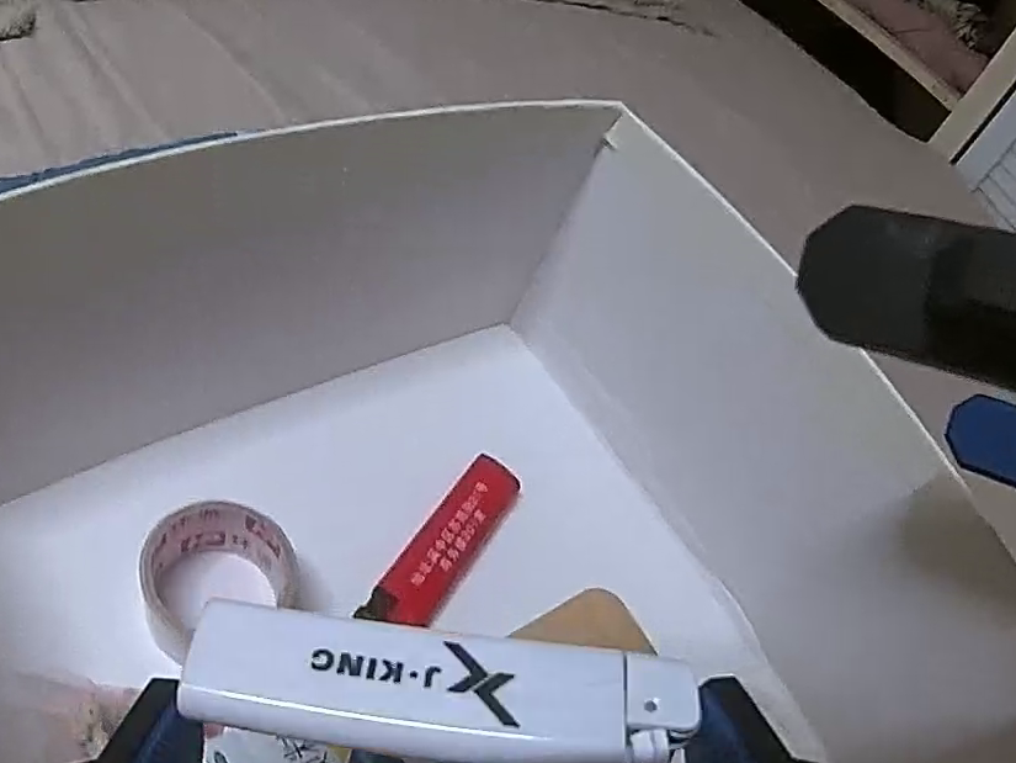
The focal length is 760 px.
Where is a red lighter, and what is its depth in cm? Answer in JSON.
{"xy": [452, 534], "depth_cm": 24.4}
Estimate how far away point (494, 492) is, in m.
0.258
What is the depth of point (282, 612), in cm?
10.8
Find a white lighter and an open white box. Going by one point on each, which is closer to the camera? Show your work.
White lighter: pixel (434, 688), depth: about 10.2 cm
Open white box: pixel (200, 189), depth: about 16.7 cm
Depths: 10.2 < 16.7
Closer to the camera: white lighter
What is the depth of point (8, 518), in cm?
21.2
